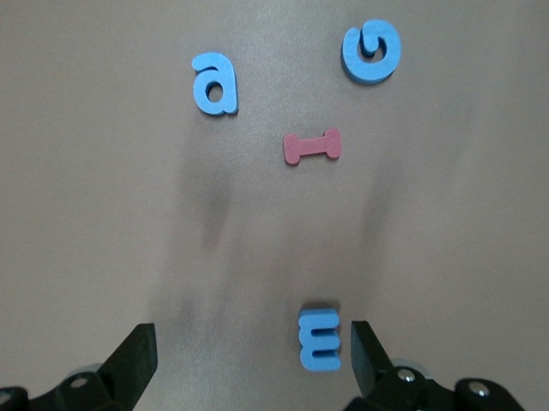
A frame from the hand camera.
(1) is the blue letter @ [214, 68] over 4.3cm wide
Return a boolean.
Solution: False
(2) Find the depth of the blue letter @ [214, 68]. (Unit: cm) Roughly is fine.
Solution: 18cm
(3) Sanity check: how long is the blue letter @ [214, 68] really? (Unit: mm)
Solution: 33mm
